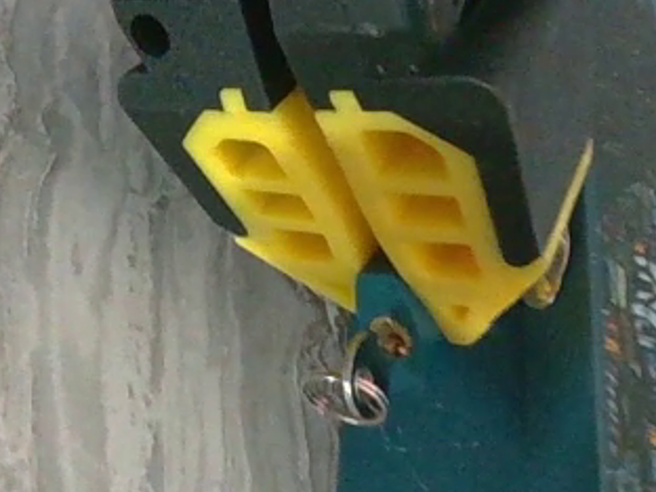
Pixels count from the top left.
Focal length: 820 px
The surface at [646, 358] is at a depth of 15 centimeters.
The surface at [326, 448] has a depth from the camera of 19 centimeters.
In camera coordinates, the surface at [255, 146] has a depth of 13 centimeters.
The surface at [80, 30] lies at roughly 19 centimeters from the camera.
